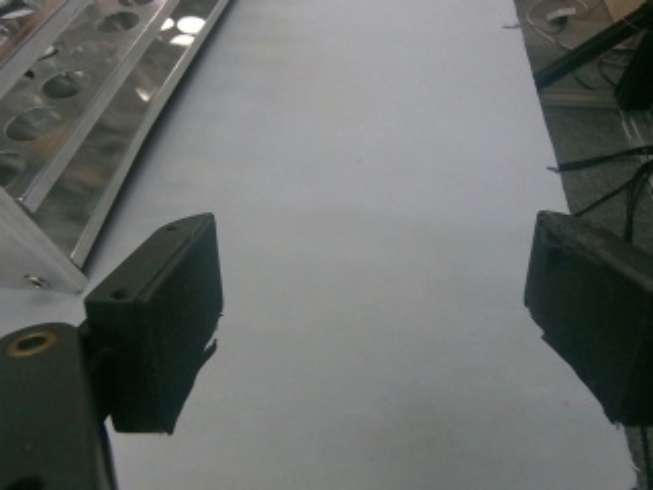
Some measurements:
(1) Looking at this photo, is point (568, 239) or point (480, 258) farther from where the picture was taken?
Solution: point (480, 258)
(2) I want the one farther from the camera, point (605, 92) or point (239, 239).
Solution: point (605, 92)
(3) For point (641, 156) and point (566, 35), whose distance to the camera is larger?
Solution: point (566, 35)
